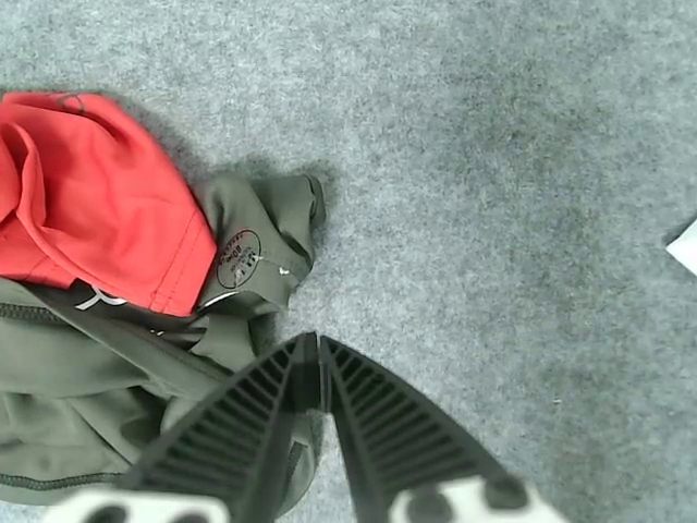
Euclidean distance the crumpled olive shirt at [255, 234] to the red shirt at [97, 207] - 0.08 m.
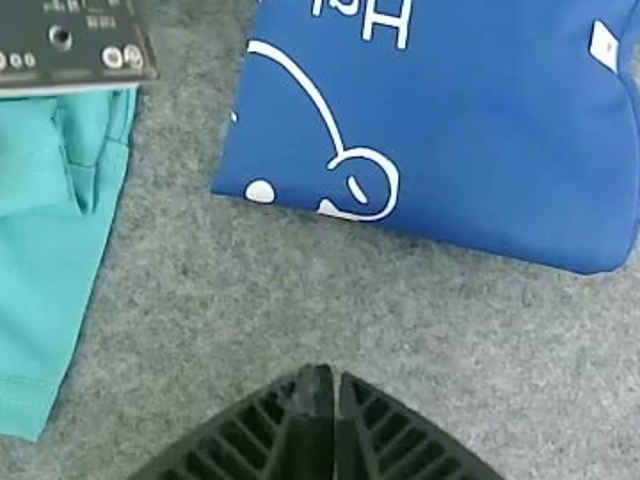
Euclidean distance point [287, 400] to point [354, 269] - 0.17 m.
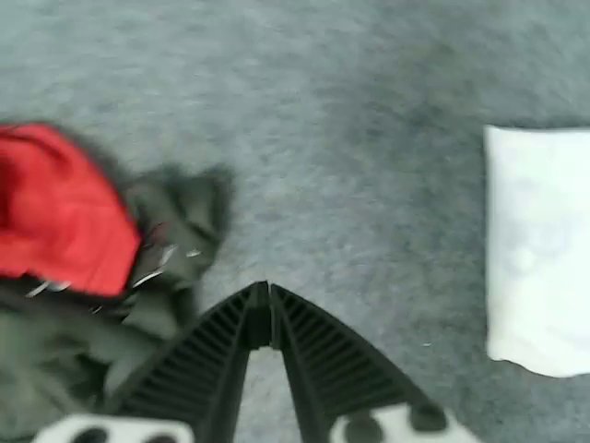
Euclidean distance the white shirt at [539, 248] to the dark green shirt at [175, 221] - 0.22 m.
